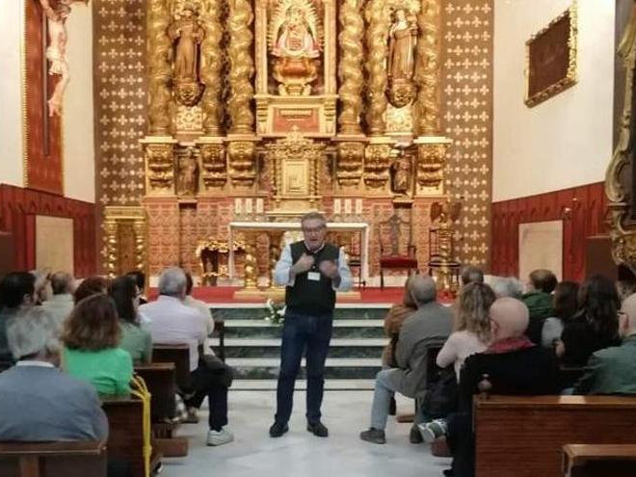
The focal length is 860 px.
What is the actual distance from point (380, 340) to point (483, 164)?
7.66m

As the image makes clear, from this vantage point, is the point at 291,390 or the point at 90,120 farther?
the point at 90,120

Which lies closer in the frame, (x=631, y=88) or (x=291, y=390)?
(x=291, y=390)

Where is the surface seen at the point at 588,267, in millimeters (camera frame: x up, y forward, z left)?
(-316, 9602, -2953)

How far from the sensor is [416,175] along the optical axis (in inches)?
614

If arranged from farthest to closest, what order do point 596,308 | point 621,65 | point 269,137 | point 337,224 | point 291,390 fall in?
point 269,137
point 337,224
point 621,65
point 291,390
point 596,308

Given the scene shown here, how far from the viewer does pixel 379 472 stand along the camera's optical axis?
542cm

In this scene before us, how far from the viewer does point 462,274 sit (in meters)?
7.17

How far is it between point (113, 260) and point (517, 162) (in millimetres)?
7473

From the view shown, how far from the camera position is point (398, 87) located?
1558 centimetres

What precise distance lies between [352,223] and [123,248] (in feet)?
13.6

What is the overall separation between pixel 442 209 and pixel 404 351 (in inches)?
330

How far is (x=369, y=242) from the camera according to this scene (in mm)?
15074

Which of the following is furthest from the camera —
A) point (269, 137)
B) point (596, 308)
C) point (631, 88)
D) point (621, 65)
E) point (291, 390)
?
point (269, 137)

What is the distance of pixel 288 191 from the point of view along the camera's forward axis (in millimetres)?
14383

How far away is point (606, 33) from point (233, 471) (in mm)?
8094

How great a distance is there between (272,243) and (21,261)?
3614 millimetres

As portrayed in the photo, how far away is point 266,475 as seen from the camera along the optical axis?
17.3ft

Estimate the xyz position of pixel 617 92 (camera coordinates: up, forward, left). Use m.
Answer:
(1.72, 10.38, -3.53)

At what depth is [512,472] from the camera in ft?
12.9

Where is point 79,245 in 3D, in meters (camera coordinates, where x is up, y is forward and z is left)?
(-0.12, 15.13, 4.22)

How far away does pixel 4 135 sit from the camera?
37.4 ft

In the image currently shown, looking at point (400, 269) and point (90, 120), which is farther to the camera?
point (90, 120)
